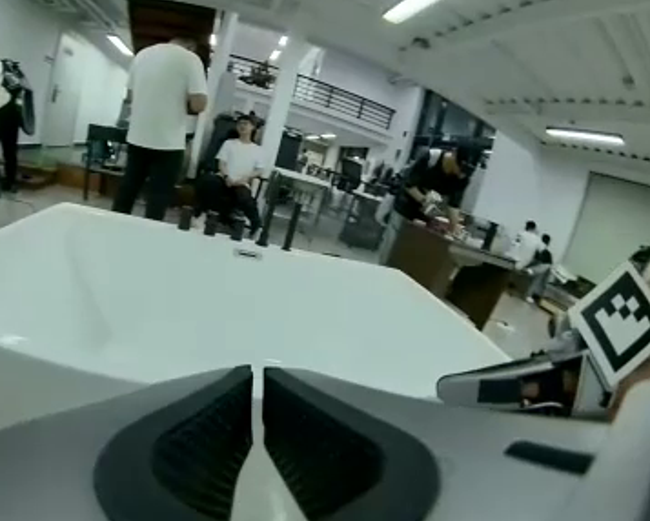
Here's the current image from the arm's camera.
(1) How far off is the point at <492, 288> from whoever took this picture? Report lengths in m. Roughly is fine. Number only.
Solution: 2.0
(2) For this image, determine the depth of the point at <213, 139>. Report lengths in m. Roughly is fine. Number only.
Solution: 3.2
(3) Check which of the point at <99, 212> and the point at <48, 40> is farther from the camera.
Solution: point at <48, 40>
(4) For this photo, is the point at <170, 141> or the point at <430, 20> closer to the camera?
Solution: point at <170, 141>
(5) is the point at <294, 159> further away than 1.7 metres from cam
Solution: Yes.
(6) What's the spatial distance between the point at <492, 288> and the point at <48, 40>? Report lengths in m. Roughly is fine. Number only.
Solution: 6.3
